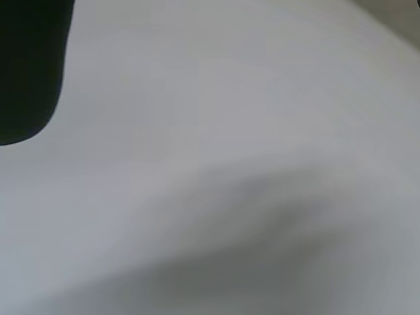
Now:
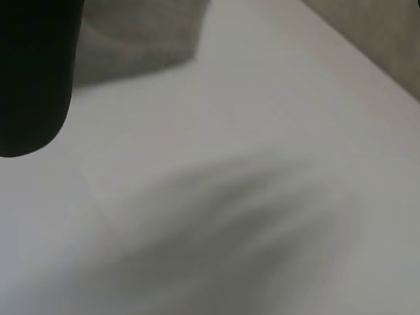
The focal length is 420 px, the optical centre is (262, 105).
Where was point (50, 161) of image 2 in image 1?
[198, 238]
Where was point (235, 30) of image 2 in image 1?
[349, 78]
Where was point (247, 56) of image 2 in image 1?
[365, 107]
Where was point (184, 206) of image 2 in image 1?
[332, 288]
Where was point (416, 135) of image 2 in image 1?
out of view
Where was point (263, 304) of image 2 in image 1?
out of view
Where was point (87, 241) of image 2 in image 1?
out of view
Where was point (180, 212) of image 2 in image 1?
[330, 296]
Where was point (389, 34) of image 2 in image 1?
out of view
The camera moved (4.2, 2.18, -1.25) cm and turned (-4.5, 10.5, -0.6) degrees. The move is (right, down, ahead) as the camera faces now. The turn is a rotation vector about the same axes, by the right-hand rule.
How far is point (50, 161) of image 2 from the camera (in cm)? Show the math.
Same point in image 1: (198, 238)
Lens distortion: small
Corrected for the turn = (198, 238) rotated by (4.5, -10.5, 0.6) degrees = (117, 207)
Parallax in x = 117 - 50 = 67 px
Pixels from centre = 117 - 262 = -145 px
Depth = (focal length * move right - pixels from centre * move ahead) / parallax = (420 * 4.2 - (-145) * (-1.25)) / 67 = (1764 - 181.25) / 67 = 1582.75 / 67 = 23.6 cm
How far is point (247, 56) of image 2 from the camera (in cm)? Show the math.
Same point in image 1: (365, 107)
Lens distortion: small
Corrected for the turn = (365, 107) rotated by (4.5, -10.5, 0.6) degrees = (286, 75)
Parallax in x = 286 - 247 = 39 px
Pixels from centre = 286 - 262 = 24 px
Depth = (focal length * move right - pixels from centre * move ahead) / parallax = (420 * 4.2 - 24 * (-1.25)) / 39 = (1764 - (-30)) / 39 = 1794 / 39 = 46.0 cm
